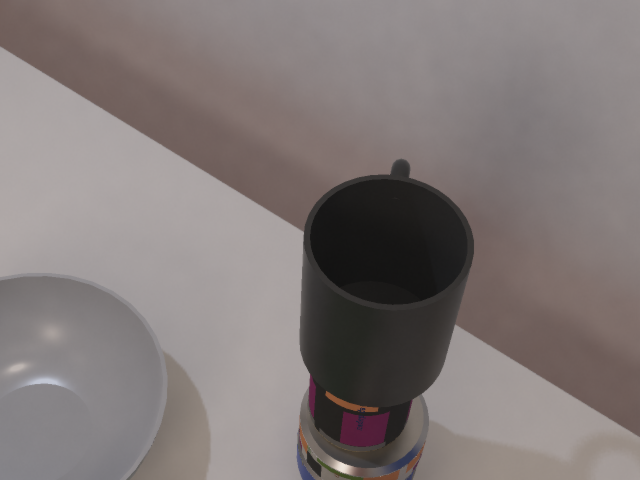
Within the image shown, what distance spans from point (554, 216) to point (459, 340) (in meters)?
0.12

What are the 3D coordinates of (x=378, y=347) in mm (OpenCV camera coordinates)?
(27, 50, 453)

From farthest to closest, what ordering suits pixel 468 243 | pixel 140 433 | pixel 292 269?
pixel 292 269
pixel 140 433
pixel 468 243

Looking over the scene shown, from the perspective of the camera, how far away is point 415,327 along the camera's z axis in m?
0.44

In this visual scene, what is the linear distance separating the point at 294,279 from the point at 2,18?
1.852ft

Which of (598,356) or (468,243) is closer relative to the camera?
(468,243)

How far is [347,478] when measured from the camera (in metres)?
0.62

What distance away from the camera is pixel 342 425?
588 mm

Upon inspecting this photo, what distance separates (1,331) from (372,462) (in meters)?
0.29

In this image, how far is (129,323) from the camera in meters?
0.69

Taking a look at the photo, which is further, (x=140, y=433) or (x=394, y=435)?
(x=140, y=433)

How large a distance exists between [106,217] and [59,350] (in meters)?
0.14

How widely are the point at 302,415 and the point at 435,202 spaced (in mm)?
218

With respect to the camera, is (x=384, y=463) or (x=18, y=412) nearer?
(x=384, y=463)

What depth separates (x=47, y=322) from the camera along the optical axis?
71.3 centimetres

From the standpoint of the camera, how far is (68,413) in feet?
2.28

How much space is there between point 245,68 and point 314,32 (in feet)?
0.37

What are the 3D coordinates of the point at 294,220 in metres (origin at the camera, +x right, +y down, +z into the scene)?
(-0.027, -0.020, 1.012)

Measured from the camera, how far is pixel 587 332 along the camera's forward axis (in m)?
0.83

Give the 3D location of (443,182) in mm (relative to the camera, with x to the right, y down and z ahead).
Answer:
(105, -49, 823)

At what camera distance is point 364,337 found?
448mm

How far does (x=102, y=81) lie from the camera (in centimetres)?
107.2

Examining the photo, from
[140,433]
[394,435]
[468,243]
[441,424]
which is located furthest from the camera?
[441,424]
